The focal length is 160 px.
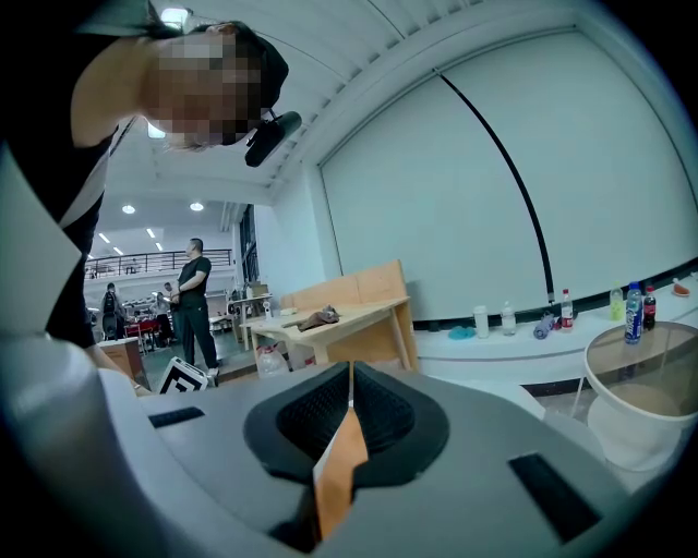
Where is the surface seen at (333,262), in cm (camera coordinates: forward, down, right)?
(184.5, -20.0, -18.8)

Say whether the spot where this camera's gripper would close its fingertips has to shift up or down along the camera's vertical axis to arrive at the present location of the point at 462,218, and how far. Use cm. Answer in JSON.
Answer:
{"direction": "up", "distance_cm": 47.8}

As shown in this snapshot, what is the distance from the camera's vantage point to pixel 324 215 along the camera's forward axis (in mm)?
1889

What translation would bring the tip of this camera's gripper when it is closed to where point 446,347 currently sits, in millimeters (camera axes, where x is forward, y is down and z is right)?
(822, 381, 630)

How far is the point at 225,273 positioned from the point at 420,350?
25.654 feet

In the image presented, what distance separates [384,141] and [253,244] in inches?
189.58

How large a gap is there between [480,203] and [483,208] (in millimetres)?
44

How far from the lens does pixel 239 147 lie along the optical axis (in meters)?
1.575

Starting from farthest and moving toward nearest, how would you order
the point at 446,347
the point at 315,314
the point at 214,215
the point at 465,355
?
1. the point at 214,215
2. the point at 446,347
3. the point at 465,355
4. the point at 315,314

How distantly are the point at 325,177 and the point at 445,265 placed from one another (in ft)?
5.919

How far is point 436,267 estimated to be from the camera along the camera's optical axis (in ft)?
3.759

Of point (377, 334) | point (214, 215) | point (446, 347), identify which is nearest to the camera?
point (446, 347)

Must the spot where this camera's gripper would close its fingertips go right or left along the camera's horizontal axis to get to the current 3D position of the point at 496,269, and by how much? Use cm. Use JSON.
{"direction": "right", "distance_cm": 95.6}

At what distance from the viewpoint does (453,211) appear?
1011 mm

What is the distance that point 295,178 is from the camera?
6.795ft

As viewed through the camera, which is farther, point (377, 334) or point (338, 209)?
point (338, 209)

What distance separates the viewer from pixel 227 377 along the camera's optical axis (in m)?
1.512

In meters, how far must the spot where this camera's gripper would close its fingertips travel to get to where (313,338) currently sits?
0.427

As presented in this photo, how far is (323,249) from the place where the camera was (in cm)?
179.2

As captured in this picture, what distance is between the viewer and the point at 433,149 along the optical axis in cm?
101.2

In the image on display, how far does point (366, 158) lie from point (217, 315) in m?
7.502

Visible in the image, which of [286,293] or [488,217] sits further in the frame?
[286,293]

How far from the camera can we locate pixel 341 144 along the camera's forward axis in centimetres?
163.7

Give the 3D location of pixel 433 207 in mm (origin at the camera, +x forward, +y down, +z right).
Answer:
(1106, -545, 631)

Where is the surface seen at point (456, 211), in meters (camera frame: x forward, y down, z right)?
(0.994, -0.479, 0.751)

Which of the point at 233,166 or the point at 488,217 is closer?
the point at 488,217

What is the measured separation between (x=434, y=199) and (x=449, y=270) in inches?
21.40
